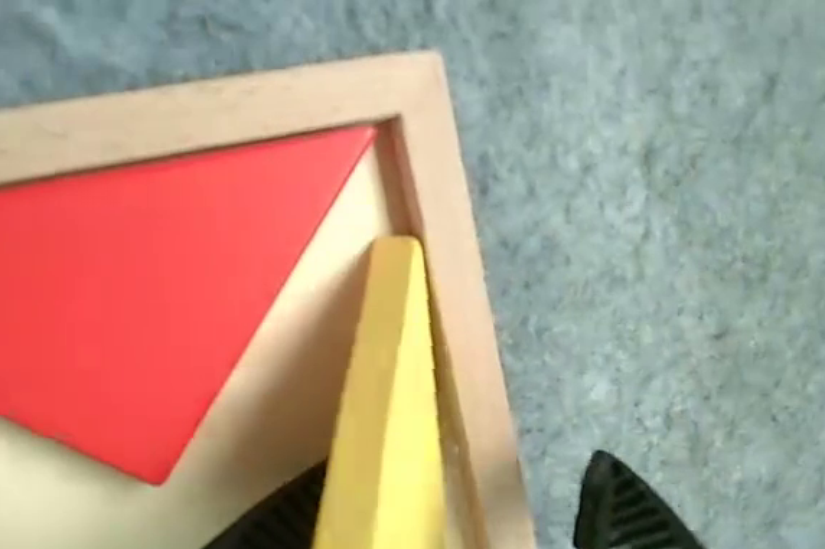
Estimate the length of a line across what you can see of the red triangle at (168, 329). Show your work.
True size ≈ 4.3 cm
Edges: (141, 164), (188, 443)
Size in the image = √((188 − 141)² + (443 − 164)²) = 283 px
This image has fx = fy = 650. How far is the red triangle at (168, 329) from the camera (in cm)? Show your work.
Depth = focal length × true size / size in the image = 650 × 4.3 / 283 = 9.9 cm
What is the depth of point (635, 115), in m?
0.133
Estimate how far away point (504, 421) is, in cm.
12.4
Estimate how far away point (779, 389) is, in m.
0.157
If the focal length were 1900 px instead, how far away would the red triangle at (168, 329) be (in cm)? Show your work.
Depth = focal length × true size / size in the image = 1900 × 4.3 / 283 = 28.9 cm
